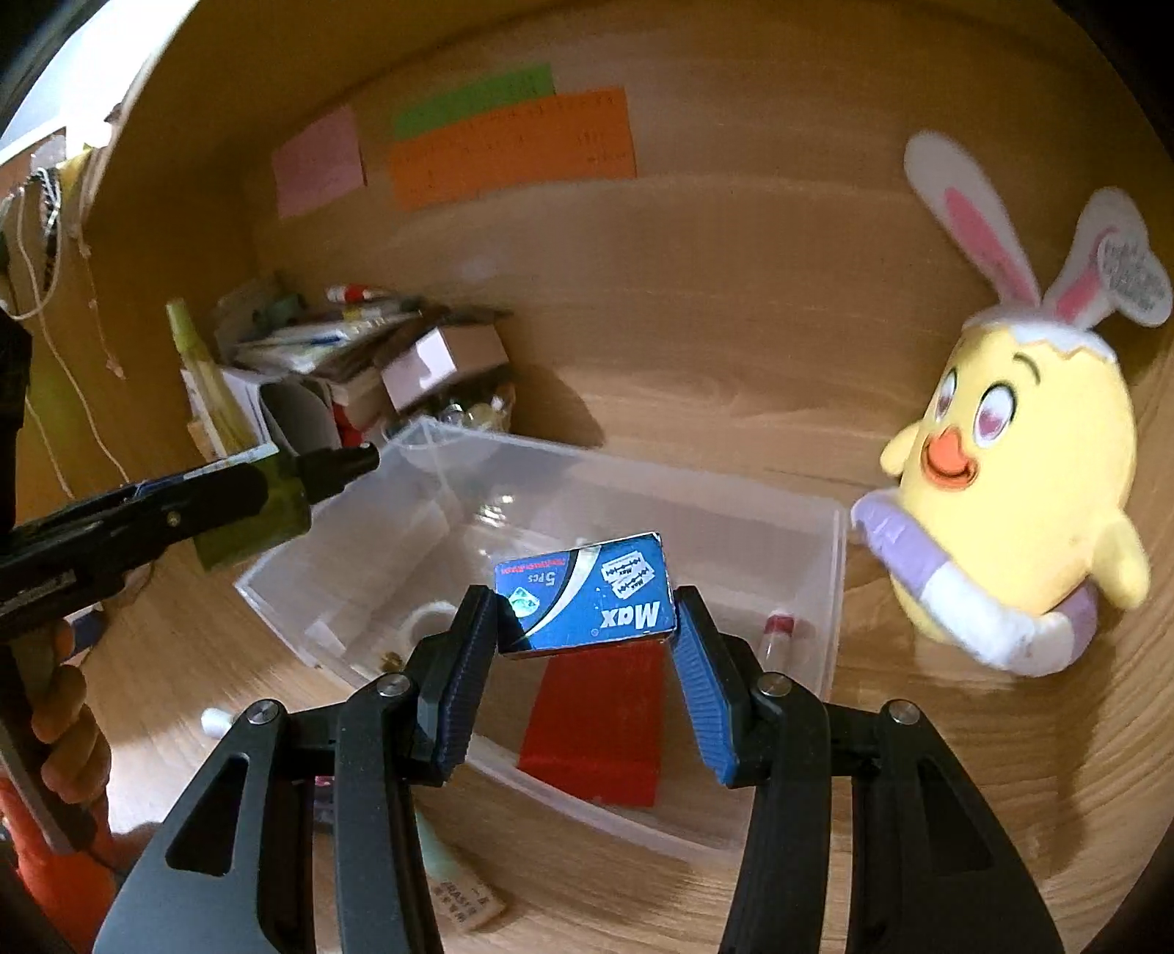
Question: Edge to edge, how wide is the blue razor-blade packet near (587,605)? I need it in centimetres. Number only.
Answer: 2.7

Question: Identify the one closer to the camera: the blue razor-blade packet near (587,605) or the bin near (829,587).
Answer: blue razor-blade packet

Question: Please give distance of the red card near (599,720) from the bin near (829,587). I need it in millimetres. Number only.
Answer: 108

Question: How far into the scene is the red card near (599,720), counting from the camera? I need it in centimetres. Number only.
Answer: 17.1

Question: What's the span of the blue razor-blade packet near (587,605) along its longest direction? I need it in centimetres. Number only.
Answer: 4.2

